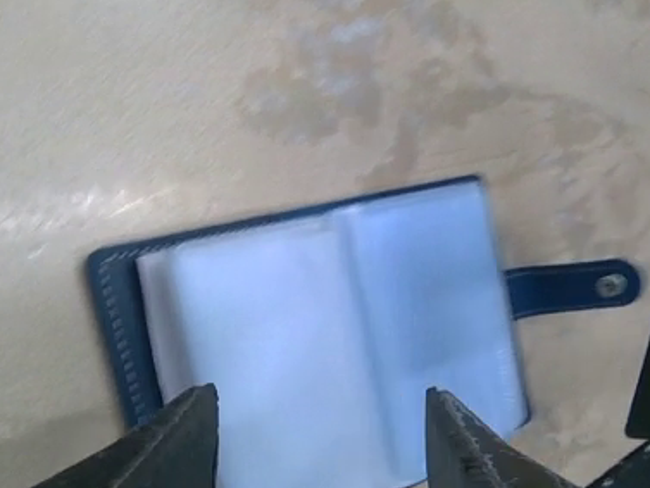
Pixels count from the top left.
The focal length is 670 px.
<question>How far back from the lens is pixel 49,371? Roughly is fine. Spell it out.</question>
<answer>seventeen centimetres</answer>
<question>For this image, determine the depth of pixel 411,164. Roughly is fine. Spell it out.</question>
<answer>twenty-five centimetres</answer>
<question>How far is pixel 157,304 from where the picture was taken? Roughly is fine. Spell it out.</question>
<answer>eighteen centimetres</answer>
